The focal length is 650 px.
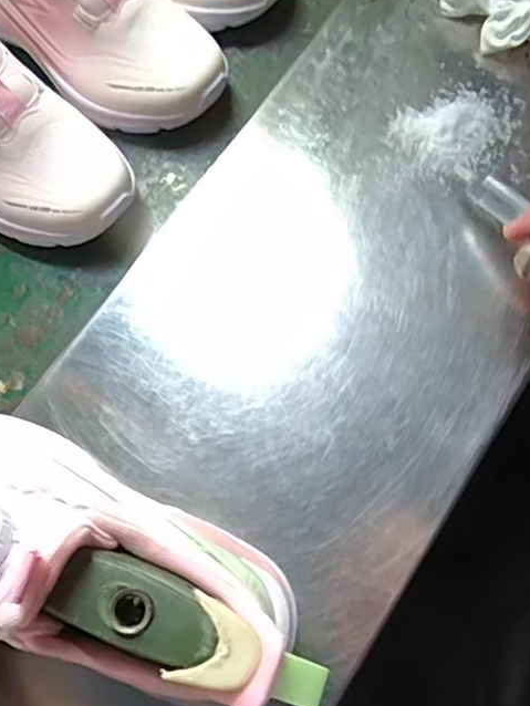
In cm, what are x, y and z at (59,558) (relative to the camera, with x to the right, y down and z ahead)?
(-7.3, 7.3, 22.7)

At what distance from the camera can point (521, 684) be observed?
1.047ft

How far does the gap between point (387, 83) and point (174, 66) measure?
141mm

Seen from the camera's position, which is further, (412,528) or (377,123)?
(377,123)

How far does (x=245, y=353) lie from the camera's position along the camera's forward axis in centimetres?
38.2

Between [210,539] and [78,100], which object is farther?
[78,100]

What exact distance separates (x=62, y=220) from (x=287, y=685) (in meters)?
0.30

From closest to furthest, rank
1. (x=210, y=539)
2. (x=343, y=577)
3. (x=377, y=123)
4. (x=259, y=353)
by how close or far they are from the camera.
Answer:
1. (x=210, y=539)
2. (x=343, y=577)
3. (x=259, y=353)
4. (x=377, y=123)

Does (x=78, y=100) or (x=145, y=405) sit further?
(x=78, y=100)

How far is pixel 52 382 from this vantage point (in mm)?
378

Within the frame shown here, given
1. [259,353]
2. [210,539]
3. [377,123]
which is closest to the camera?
[210,539]

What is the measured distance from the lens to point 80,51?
430mm

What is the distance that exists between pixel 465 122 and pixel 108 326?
0.26 m

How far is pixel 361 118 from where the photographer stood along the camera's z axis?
42.6 cm

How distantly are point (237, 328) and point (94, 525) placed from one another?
0.16m

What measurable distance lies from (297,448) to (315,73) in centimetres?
25.2

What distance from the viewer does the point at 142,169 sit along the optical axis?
1.496 feet

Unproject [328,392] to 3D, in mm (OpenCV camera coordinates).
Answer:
(37, 23, 374)

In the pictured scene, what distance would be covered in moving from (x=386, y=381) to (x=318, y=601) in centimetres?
12.7

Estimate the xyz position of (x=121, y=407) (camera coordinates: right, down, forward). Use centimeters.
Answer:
(-8.3, 3.2, 37.4)

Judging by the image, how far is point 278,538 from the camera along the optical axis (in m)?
0.35

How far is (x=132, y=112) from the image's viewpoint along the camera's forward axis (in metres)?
0.44

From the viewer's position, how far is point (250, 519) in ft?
1.17
